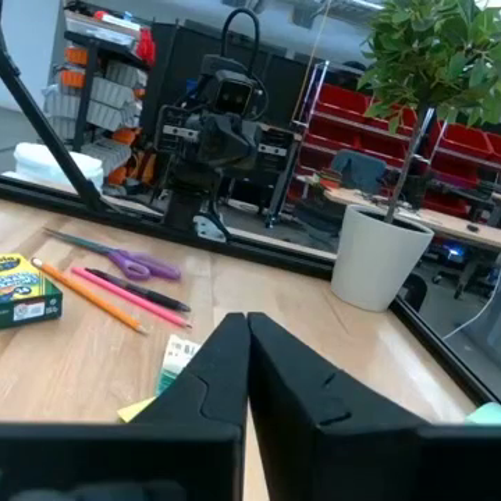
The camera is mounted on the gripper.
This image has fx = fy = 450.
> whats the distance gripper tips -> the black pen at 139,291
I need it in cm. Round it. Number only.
44
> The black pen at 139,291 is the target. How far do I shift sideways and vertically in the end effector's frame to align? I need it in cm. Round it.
left 8, then down 18
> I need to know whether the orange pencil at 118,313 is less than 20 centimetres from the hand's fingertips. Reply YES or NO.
NO
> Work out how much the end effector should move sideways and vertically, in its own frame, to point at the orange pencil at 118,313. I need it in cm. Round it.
left 9, then down 17
